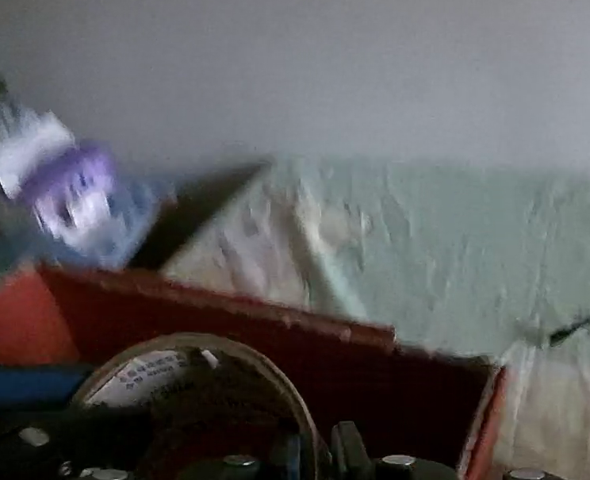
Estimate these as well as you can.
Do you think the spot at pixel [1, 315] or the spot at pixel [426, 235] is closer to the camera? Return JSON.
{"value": "spot at pixel [1, 315]"}
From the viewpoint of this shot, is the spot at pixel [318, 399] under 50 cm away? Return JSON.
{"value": true}
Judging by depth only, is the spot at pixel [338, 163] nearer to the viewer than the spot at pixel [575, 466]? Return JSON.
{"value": false}
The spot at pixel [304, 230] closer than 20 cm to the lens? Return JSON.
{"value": false}
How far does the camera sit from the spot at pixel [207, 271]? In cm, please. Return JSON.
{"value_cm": 54.3}
